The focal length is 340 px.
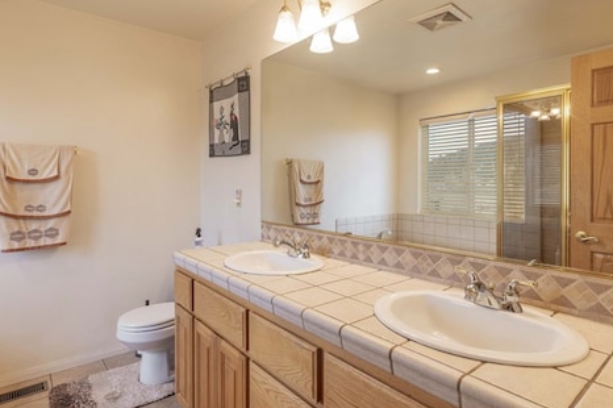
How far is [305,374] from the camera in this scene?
1027 millimetres

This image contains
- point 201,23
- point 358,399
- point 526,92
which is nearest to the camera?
point 358,399

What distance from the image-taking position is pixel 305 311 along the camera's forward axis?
1.02 metres

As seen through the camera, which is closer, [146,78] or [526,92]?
[526,92]

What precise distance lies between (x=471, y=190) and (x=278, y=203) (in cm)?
115

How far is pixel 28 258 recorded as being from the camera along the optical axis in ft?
7.29

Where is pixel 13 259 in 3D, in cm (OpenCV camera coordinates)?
(-184, 35, 218)

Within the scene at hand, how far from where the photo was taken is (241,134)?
2.30 metres

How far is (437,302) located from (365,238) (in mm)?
524

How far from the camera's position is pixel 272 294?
1.16 meters

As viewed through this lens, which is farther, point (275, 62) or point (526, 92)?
point (275, 62)

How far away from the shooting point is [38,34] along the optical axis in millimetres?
2173

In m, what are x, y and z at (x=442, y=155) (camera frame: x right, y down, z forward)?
(0.52, -0.19, 1.31)

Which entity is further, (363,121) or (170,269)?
(170,269)

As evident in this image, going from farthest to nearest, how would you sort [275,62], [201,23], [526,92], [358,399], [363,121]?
1. [201,23]
2. [275,62]
3. [363,121]
4. [526,92]
5. [358,399]

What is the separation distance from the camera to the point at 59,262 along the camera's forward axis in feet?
7.64

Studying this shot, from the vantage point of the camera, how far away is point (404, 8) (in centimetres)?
136

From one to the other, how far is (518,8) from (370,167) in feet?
2.63

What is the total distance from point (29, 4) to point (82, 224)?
1.45m

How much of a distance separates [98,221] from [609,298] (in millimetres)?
2760

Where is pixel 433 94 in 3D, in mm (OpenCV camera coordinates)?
(495, -431, 1315)

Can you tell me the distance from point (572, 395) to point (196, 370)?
151cm

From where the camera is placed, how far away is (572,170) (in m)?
0.98
